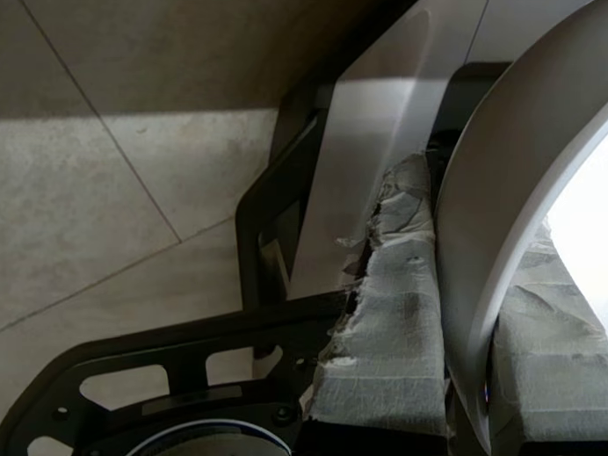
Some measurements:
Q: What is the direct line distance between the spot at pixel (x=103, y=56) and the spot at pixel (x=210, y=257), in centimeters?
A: 25.8cm
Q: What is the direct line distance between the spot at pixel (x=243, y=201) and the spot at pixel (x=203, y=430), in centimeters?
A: 24.9cm
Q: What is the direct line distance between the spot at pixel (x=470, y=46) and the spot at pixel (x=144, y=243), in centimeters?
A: 45.0cm
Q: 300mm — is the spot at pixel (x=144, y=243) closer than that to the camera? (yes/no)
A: no
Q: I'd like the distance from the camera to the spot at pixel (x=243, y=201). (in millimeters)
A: 481mm
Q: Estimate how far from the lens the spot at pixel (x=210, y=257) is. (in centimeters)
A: 73.3cm
